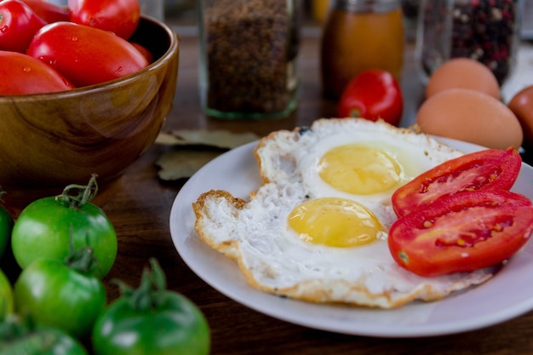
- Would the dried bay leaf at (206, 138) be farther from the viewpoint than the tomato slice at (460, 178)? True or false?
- true
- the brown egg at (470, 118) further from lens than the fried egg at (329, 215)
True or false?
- true
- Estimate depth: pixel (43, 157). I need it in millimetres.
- 470 millimetres.
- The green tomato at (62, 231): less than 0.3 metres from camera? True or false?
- false
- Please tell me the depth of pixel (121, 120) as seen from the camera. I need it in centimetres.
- About 48.3 centimetres.
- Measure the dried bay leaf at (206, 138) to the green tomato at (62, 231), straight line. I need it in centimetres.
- I'd say 20.6 centimetres.
